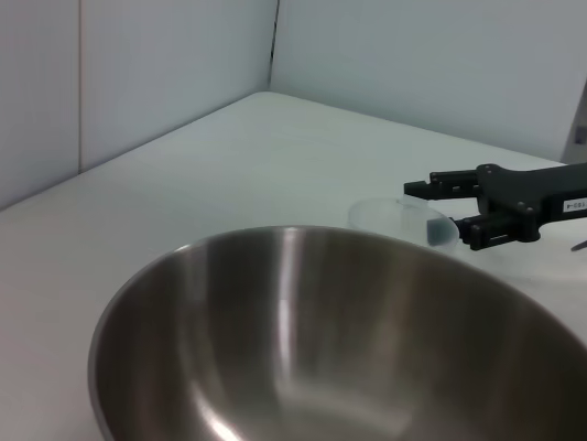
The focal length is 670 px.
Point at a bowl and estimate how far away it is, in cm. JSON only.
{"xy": [359, 352], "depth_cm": 38.6}
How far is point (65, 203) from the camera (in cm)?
56.9
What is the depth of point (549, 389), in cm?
31.8
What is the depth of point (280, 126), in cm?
81.1
